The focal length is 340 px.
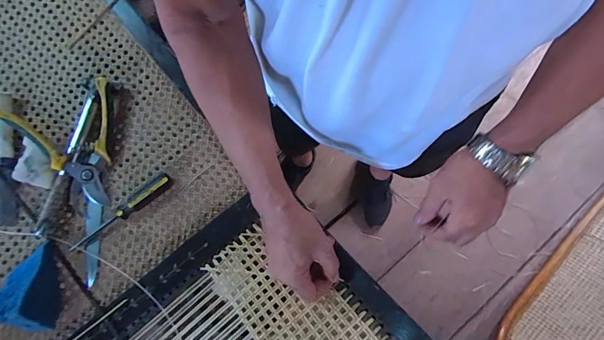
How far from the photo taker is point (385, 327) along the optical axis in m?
0.413

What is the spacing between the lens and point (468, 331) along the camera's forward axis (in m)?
1.216

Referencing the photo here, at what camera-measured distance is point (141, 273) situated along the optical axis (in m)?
0.481

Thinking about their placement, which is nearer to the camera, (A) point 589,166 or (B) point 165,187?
(B) point 165,187

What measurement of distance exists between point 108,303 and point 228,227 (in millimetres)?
195

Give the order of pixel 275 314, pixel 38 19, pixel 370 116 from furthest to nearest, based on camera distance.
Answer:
1. pixel 38 19
2. pixel 275 314
3. pixel 370 116

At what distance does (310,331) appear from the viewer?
434 millimetres

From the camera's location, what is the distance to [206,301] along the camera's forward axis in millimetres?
474

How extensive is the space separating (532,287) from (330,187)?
77.5 centimetres

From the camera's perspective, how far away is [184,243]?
493 mm

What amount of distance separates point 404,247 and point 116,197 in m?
1.029

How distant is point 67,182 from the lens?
1.543 ft

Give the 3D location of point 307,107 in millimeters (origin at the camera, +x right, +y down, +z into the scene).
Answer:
(6, -70, 384)

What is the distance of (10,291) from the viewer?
1.394ft

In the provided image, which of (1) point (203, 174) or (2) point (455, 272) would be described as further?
(2) point (455, 272)

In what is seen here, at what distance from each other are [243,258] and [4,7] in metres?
0.522

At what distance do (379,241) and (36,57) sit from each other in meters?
1.119

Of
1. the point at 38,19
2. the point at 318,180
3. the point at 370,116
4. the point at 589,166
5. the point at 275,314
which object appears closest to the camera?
the point at 370,116

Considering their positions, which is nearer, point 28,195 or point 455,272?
point 28,195

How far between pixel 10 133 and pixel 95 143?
12.6 centimetres

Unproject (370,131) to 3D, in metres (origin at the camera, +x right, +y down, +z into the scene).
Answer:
(0.079, -0.044, 0.401)

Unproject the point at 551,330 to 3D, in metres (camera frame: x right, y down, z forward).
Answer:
(0.798, 0.513, 1.149)

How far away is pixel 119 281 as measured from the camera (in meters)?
0.477
